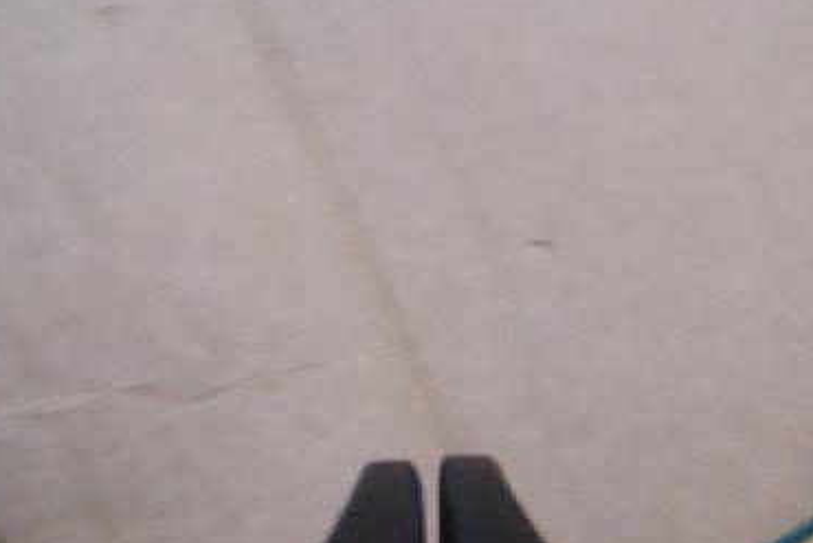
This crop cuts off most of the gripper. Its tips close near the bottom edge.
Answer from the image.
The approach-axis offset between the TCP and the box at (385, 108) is 14.1 centimeters.
